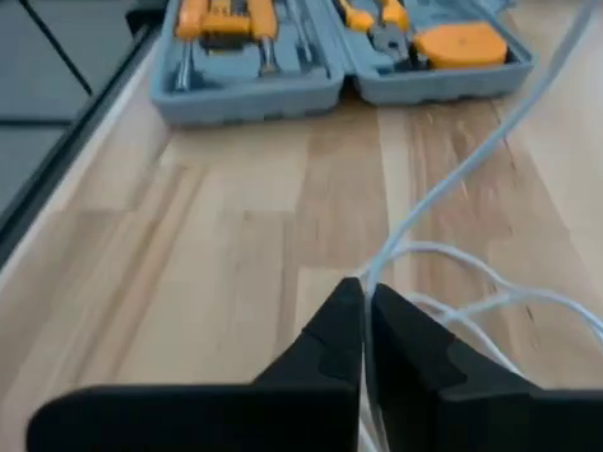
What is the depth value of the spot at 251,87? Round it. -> Close to 10 inches.
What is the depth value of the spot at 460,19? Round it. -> Close to 13 inches.
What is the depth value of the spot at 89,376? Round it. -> Close to 6 inches.
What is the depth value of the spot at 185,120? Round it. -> Close to 10 inches.
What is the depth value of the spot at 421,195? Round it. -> Close to 9 inches.
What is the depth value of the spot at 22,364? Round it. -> Close to 7 inches.
